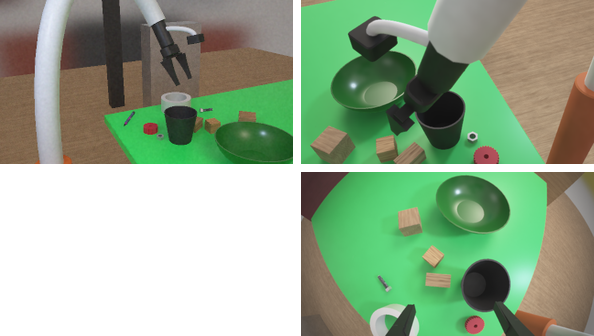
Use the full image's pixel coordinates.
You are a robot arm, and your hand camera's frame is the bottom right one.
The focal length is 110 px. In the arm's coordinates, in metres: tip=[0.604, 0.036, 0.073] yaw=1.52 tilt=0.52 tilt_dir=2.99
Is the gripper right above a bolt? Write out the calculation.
Bolt: pixel (385, 284)
Where the gripper would land: (447, 293)
Offset right in the picture ~ -0.146 m
Offset up in the picture ~ 0.016 m
Picture right, in the arm's axes = (cos(yaw), sin(yaw)) = (cos(1.52), sin(1.52)) = (0.051, 0.999)
Picture up, in the arm's axes = (-sin(yaw), cos(yaw)) = (-0.999, 0.051)
Move = offset right * picture right + offset up * picture up = -0.146 * (0.051, 0.999) + 0.016 * (-0.999, 0.051) = (-0.023, -0.145) m
New position = tip + move = (0.604, 0.036) + (-0.023, -0.145) = (0.581, -0.109) m
Length of the move = sqrt((-0.023)**2 + (-0.145)**2) = 0.147 m
Lined up (within 0.02 m)? 0.147 >= 0.02, so no
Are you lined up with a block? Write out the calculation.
Block: pixel (438, 280)
Where the gripper would land: (447, 293)
Offset right in the picture ~ -0.020 m
Offset up in the picture ~ 0.030 m
Picture right, in the arm's axes = (cos(yaw), sin(yaw)) = (cos(1.52), sin(1.52)) = (0.051, 0.999)
Picture up, in the arm's axes = (-sin(yaw), cos(yaw)) = (-0.999, 0.051)
Move = offset right * picture right + offset up * picture up = -0.020 * (0.051, 0.999) + 0.030 * (-0.999, 0.051) = (-0.031, -0.018) m
New position = tip + move = (0.604, 0.036) + (-0.031, -0.018) = (0.573, 0.018) m
Length of the move = sqrt((-0.031)**2 + (-0.018)**2) = 0.036 m
Lined up (within 0.02 m)? 0.036 >= 0.02, so no
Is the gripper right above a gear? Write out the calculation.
Gear: pixel (473, 322)
Where the gripper would land: (447, 293)
Offset right in the picture ~ 0.057 m
Offset up in the picture ~ -0.069 m
Picture right, in the arm's axes = (cos(yaw), sin(yaw)) = (cos(1.52), sin(1.52)) = (0.051, 0.999)
Picture up, in the arm's axes = (-sin(yaw), cos(yaw)) = (-0.999, 0.051)
Move = offset right * picture right + offset up * picture up = 0.057 * (0.051, 0.999) + (-0.069) * (-0.999, 0.051) = (0.072, 0.053) m
New position = tip + move = (0.604, 0.036) + (0.072, 0.053) = (0.676, 0.089) m
Length of the move = sqrt(0.072**2 + 0.053**2) = 0.089 m
Lined up (within 0.02 m)? 0.089 >= 0.02, so no
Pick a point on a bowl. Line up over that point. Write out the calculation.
Bowl: pixel (473, 204)
Where the gripper would land: (447, 293)
Offset right in the picture ~ 0.081 m
Offset up in the picture ~ 0.240 m
Picture right, in the arm's axes = (cos(yaw), sin(yaw)) = (cos(1.52), sin(1.52)) = (0.051, 0.999)
Picture up, in the arm's axes = (-sin(yaw), cos(yaw)) = (-0.999, 0.051)
Move = offset right * picture right + offset up * picture up = 0.081 * (0.051, 0.999) + 0.240 * (-0.999, 0.051) = (-0.236, 0.093) m
New position = tip + move = (0.604, 0.036) + (-0.236, 0.093) = (0.368, 0.129) m
Length of the move = sqrt((-0.236)**2 + 0.093**2) = 0.254 m
Lined up to begin with (within 0.02 m)? 0.254 >= 0.02, so no
